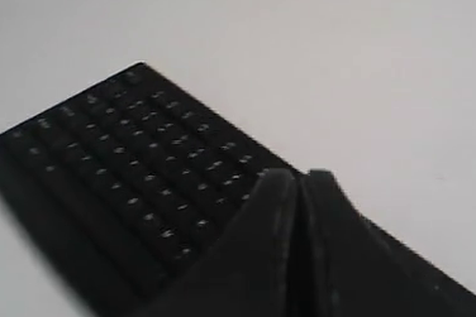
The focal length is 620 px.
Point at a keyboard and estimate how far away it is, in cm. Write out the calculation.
Pixel: (128, 177)
Edge pixels: (39, 247), (204, 105)
Span in pixels = sqrt((204 - 39)**2 + (247 - 105)**2) = 218 px
Real span ~ 15.0 cm
Depth = focal length * real span / span in pixels = 620 * 15.0 / 218 = 42.7 cm
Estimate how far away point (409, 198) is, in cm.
43.3
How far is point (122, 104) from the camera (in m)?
0.482
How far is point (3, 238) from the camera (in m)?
0.404
